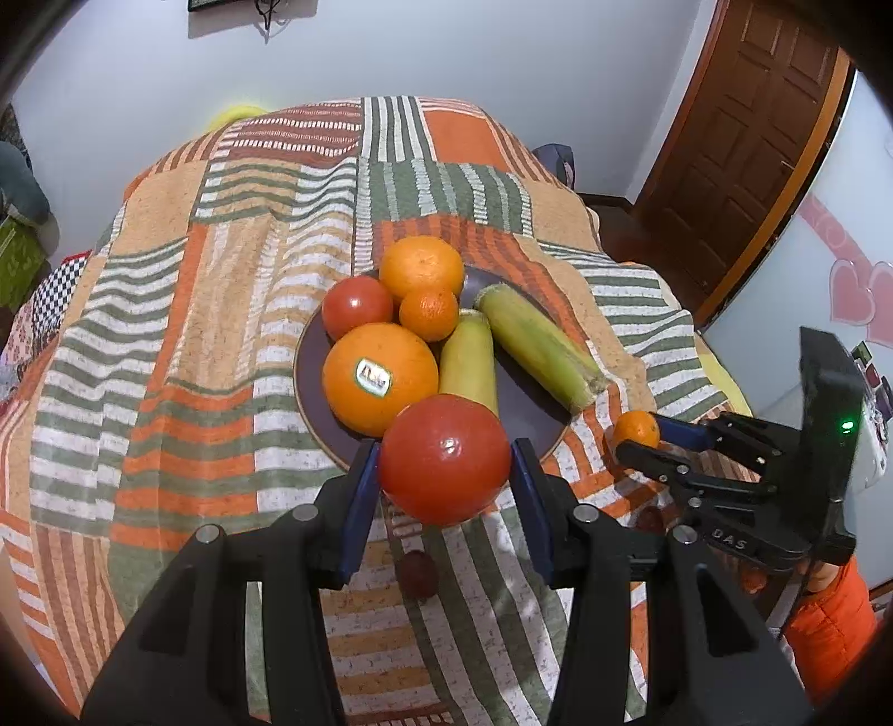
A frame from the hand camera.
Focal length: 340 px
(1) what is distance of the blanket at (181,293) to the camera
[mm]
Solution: approximately 234 millimetres
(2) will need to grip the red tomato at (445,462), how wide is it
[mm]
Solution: approximately 41 millimetres
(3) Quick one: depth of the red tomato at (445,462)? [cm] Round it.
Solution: approximately 10 centimetres
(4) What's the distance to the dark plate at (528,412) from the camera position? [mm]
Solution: approximately 219 millimetres
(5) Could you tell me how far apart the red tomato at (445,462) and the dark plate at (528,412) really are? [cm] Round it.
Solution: approximately 13 centimetres
